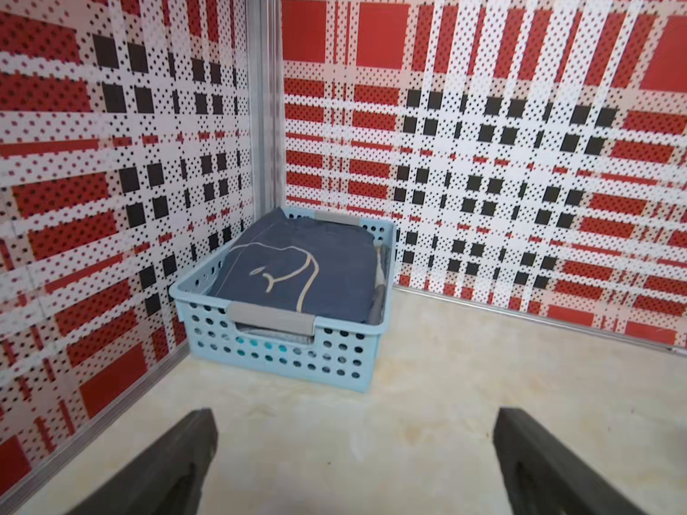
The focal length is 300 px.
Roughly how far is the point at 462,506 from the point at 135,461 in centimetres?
24.4

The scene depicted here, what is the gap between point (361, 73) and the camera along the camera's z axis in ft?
1.456

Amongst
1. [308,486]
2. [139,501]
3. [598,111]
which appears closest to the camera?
[139,501]

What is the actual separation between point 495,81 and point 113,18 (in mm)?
427

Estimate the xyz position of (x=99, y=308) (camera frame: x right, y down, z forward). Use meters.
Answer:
(-0.234, 0.046, 0.299)

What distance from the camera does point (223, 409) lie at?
0.284 metres

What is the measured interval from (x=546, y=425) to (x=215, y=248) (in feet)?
1.468

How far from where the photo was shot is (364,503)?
0.736ft

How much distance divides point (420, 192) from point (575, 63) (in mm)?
244

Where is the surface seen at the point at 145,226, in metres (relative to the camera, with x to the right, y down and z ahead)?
(-0.210, -0.032, 0.330)

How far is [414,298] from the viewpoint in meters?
0.479

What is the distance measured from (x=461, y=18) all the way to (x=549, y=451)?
0.471m

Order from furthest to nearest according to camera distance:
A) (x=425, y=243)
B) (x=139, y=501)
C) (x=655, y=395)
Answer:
1. (x=425, y=243)
2. (x=655, y=395)
3. (x=139, y=501)

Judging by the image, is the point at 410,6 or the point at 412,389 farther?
the point at 410,6

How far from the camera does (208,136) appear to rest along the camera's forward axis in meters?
0.393

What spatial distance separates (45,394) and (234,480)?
0.600 ft

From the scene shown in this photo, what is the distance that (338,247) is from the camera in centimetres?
42.5

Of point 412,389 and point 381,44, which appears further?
point 381,44

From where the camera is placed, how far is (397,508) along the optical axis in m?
0.222

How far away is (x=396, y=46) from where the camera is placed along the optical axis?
41.8 cm

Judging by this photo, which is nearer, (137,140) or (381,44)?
(137,140)

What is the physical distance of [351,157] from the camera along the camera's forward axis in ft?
1.638

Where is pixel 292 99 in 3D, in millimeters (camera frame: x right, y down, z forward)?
(-80, -237, 486)
